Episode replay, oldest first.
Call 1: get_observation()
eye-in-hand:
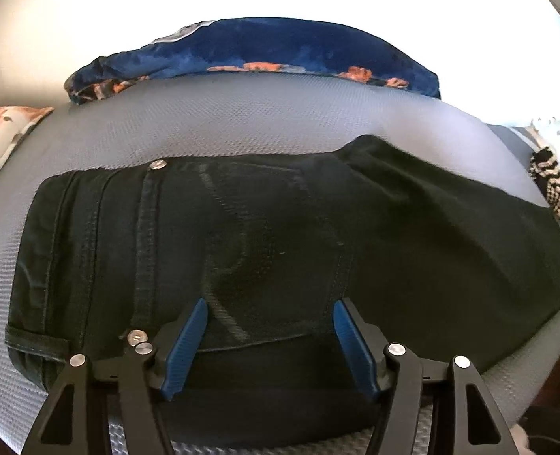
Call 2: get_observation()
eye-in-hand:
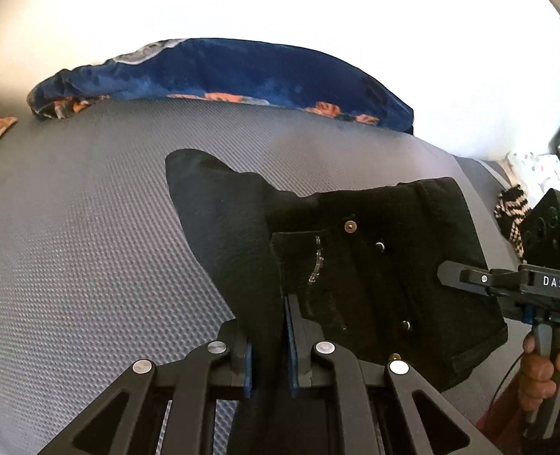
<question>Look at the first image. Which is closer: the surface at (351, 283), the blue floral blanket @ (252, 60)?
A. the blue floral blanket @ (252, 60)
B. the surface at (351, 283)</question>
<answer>B. the surface at (351, 283)</answer>
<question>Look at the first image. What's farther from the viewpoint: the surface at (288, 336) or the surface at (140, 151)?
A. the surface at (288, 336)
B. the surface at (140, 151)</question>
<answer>B. the surface at (140, 151)</answer>
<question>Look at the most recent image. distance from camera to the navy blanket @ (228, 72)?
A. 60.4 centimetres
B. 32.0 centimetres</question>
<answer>B. 32.0 centimetres</answer>
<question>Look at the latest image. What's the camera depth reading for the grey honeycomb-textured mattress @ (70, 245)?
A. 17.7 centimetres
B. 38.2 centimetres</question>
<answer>A. 17.7 centimetres</answer>
